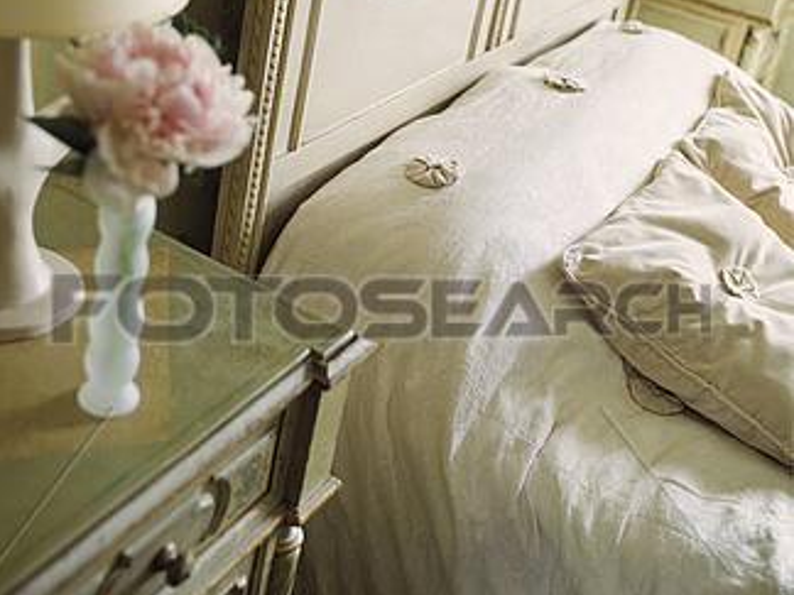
- camera depth of the pink peony flower: 4.1 feet
- width of the pink peony flower: 0.4 feet
- estimated depth of the nightstand drawer located at 150,549: 4.4 feet
- line length the pink peony flower located at 158,104 to the nightstand drawer located at 150,549: 1.3 feet
